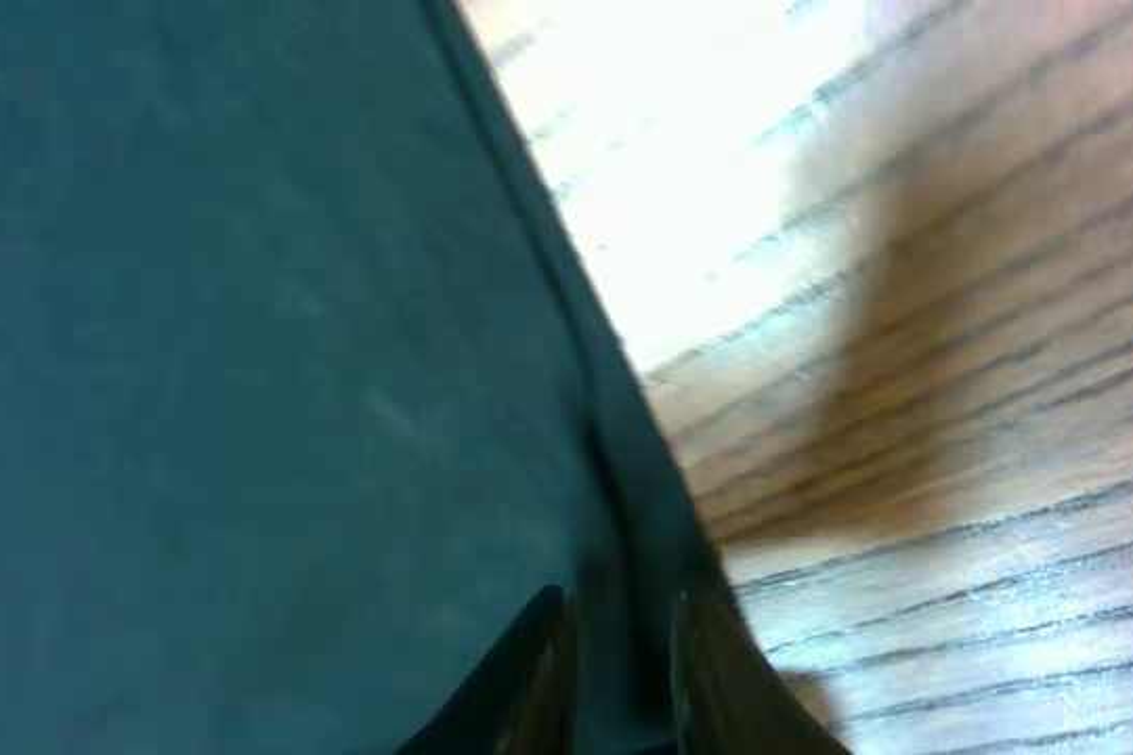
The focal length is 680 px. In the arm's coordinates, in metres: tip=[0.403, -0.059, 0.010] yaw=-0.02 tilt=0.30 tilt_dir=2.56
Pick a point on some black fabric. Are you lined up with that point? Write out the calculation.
Black fabric: pixel (307, 439)
Going straight down, the gripper lands at: (646, 564)
Gap right in the image ≈ -0.063 m
Gap up in the image ≈ 0.015 m
Image right, in the arm's axes = (cos(yaw), sin(yaw)) = (cos(-0.02), sin(-0.02)) = (1.000, -0.020)
Image up, in the arm's axes = (-sin(yaw), cos(yaw)) = (0.020, 1.000)
Move = gap right × image right + gap up × image up = -0.063 × (1.000, -0.020) + 0.015 × (0.020, 1.000) = (-0.063, 0.016) m
New position = tip + move = (0.403, -0.059) + (-0.063, 0.016) = (0.340, -0.043) m
Length of the move = √((-0.063)² + 0.016²) = 0.065 m
Lined up (within 0.02 m)? 0.065 ≥ 0.02, so no
